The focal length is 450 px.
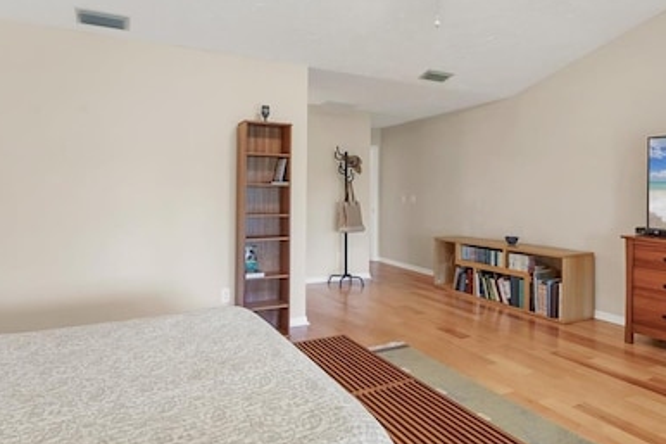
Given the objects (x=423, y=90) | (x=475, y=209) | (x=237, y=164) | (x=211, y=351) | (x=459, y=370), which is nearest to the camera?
(x=211, y=351)

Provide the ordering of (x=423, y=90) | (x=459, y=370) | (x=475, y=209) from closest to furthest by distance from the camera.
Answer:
(x=459, y=370) < (x=423, y=90) < (x=475, y=209)

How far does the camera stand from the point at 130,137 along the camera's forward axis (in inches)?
129

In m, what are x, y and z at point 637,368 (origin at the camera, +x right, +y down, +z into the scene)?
(1.99, 0.95, 2.97)

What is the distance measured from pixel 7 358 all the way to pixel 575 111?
454cm

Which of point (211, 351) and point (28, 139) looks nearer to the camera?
point (211, 351)

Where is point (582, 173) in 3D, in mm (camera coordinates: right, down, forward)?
(2358, -465, 4177)

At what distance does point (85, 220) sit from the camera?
10.5 feet

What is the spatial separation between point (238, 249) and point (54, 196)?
1.30 metres

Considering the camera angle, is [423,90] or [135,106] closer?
[135,106]

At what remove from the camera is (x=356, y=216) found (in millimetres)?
5708

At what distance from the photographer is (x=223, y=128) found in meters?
3.56

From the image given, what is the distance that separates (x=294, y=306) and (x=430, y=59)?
7.99 ft

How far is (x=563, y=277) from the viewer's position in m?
3.97

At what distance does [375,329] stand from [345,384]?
1861 millimetres

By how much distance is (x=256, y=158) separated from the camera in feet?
12.2

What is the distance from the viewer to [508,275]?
4.53 meters

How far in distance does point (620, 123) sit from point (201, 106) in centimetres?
354

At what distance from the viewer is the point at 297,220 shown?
152 inches

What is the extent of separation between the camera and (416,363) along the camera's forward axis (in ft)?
10.2

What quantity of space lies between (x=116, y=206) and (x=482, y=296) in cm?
360

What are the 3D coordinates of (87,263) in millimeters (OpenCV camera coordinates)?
(-1692, 274, 3226)

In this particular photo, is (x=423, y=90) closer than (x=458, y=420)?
No
